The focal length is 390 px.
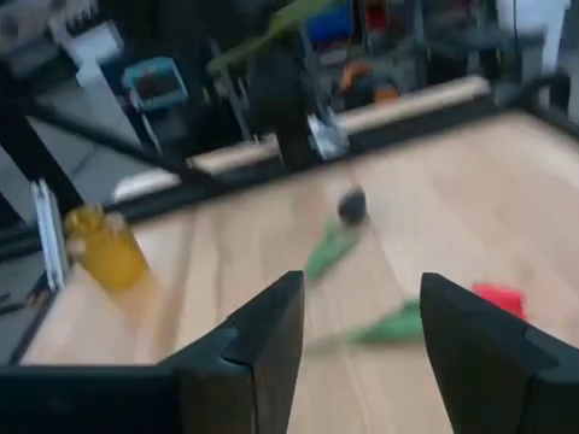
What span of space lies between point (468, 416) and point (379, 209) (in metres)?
0.43

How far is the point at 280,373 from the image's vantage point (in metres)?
0.07

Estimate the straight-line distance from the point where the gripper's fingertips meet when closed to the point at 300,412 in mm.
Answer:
242

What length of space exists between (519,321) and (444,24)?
12.933 ft

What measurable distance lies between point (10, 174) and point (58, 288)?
390.3cm

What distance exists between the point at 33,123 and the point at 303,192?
37.6 centimetres

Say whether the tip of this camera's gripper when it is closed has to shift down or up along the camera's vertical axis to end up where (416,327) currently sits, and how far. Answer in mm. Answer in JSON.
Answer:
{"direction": "down", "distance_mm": 74}

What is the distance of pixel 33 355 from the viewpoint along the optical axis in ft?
1.51

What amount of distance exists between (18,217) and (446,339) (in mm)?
3501

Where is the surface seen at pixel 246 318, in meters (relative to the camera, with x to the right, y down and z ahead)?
(-0.008, 0.019, 0.075)

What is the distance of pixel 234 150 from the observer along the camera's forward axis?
2.568 ft

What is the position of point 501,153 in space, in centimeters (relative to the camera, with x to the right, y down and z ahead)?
(29.6, -8.8, 51.7)

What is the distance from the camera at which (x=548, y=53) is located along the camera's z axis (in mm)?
2478

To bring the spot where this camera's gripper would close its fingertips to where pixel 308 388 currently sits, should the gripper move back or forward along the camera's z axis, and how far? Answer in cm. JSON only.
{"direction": "forward", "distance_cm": 21.5}

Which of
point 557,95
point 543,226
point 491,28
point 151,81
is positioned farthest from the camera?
point 151,81

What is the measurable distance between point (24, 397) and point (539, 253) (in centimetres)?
41.9

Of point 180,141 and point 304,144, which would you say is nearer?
point 304,144

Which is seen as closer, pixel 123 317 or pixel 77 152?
pixel 123 317

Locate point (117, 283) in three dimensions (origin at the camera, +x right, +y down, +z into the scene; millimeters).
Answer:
(-211, 83, 506)

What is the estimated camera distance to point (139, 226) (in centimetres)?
64.3

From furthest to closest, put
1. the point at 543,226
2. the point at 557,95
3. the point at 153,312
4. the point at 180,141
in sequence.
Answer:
the point at 180,141 > the point at 557,95 > the point at 153,312 > the point at 543,226

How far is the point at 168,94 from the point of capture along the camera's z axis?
8.203 feet

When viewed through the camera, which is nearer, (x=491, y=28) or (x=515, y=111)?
(x=515, y=111)

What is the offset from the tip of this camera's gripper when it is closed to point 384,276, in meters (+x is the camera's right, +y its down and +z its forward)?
(0.077, 0.043, 0.290)

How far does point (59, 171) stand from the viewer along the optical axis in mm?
603

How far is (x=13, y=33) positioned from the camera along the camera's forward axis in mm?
163

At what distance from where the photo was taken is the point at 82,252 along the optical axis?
1.576ft
